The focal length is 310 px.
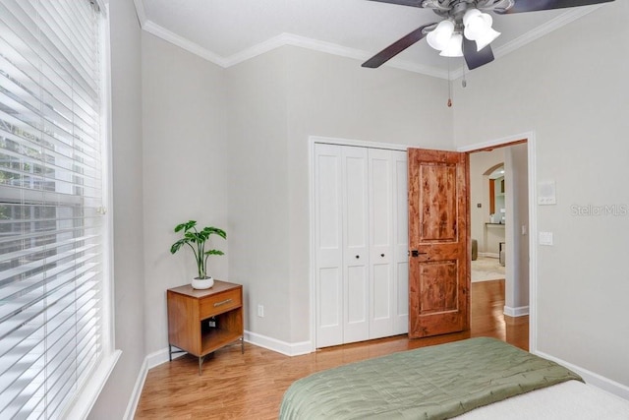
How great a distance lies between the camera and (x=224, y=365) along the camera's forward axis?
9.15 feet

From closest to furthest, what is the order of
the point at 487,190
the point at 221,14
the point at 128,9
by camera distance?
the point at 128,9 → the point at 221,14 → the point at 487,190

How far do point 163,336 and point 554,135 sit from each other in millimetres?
3956

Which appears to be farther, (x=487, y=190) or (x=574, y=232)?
(x=487, y=190)

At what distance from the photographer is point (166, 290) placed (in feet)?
9.46

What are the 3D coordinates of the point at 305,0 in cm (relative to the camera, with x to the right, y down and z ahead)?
(-7, -167, 247)

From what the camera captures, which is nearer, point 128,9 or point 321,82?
point 128,9

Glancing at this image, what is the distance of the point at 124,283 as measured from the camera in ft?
6.49

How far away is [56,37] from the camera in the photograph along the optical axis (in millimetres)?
1116

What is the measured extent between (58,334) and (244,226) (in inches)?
87.1

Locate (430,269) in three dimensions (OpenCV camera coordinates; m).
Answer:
(1.32, 0.67, 3.51)

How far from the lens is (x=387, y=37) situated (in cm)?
302

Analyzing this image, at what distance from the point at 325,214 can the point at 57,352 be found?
2.34 metres

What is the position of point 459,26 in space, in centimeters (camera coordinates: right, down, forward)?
(92, -117, 197)

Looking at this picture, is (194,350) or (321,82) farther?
(321,82)

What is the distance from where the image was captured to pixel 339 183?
10.5 ft

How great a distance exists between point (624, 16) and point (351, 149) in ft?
7.42

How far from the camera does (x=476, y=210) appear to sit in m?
9.24

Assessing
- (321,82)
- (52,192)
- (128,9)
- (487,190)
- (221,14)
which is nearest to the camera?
(52,192)

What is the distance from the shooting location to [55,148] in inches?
44.3

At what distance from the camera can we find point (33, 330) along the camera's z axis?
3.01 ft

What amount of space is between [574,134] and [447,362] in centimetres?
228

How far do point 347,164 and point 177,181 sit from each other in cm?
170
